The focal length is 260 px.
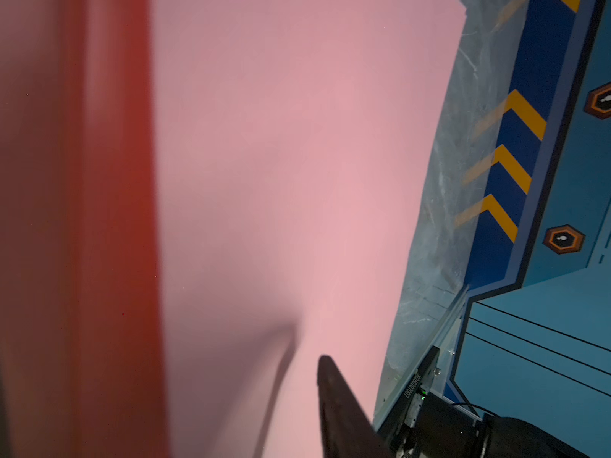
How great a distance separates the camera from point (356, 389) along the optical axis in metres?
0.189

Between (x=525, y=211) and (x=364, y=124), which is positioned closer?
(x=364, y=124)

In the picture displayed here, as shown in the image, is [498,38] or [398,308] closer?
[398,308]

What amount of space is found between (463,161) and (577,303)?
376 mm

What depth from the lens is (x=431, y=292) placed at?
1.037ft

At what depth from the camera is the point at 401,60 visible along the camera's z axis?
0.396ft

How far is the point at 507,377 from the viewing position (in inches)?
22.15

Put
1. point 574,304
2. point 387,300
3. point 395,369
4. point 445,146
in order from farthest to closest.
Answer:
point 574,304
point 395,369
point 445,146
point 387,300

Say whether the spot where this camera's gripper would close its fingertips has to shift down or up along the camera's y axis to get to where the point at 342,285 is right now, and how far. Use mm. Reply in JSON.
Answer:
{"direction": "up", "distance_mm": 23}

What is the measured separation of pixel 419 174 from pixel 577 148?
42.6cm

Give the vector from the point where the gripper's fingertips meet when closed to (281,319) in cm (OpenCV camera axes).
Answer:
(-0.1, -1.5, 0.8)

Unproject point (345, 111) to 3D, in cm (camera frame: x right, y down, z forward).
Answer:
(1.4, -3.9, 9.3)

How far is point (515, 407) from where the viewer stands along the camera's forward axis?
1.853 ft

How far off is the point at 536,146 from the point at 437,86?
419 mm

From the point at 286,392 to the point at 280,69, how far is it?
0.123 meters

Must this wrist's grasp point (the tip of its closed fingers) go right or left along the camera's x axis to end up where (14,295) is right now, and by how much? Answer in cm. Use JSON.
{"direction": "left", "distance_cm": 4.7}

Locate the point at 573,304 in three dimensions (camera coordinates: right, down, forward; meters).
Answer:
(0.441, 0.117, 0.473)

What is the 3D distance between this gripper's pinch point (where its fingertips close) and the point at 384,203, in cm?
9.5

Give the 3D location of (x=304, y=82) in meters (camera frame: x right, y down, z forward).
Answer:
(-0.001, -0.039, 0.072)

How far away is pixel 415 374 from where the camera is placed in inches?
13.86

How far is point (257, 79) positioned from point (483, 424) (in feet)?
1.304

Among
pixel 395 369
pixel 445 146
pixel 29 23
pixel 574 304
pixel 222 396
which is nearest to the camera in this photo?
pixel 29 23

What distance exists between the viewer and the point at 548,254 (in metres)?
0.479

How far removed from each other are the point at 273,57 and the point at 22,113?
2.02 inches

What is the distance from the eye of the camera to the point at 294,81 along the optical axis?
0.227 ft

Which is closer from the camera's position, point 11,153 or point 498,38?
point 11,153

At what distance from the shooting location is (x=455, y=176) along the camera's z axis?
0.278 meters
